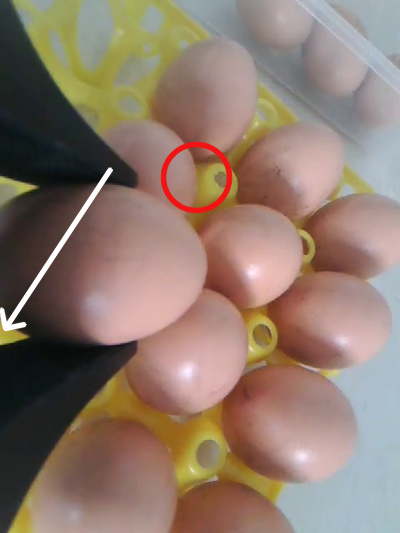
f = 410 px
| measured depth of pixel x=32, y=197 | 97 millimeters |
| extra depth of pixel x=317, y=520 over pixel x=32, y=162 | 122 millimeters |
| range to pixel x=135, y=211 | 97 millimeters |
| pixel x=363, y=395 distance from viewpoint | 246 millimeters |
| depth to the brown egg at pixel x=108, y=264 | 90 millimeters |
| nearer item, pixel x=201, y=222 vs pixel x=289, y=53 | pixel x=201, y=222 |
